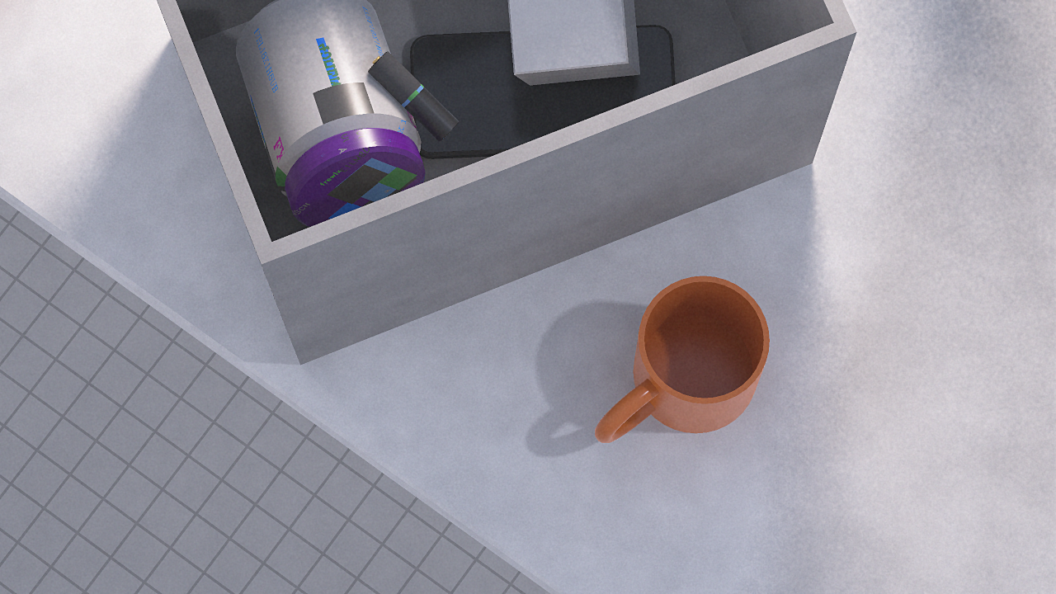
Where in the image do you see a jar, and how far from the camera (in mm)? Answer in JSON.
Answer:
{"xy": [327, 106], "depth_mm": 1378}

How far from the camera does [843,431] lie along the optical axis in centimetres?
150.4

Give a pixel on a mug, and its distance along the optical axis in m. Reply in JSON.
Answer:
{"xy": [693, 359], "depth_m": 1.509}

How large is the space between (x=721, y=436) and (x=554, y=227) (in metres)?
0.15

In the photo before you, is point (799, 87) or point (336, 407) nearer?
point (799, 87)

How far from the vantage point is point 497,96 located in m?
1.54

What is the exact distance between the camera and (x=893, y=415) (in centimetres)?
150.6

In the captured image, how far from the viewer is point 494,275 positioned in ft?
4.90

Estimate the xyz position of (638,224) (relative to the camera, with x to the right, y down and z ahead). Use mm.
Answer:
(60, -39, 1515)

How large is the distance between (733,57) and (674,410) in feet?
0.70

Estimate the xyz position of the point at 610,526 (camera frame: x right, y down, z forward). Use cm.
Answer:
(4.4, 12.2, 149.2)

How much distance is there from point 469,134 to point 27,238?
877 mm

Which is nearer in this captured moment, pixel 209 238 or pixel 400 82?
pixel 400 82

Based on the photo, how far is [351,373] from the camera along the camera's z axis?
1512mm

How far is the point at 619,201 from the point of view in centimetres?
145.2

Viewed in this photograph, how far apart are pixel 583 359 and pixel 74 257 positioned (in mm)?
901

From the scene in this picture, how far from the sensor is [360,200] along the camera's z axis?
4.598ft

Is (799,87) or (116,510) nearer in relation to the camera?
(799,87)

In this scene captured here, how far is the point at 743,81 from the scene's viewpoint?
132.8 centimetres
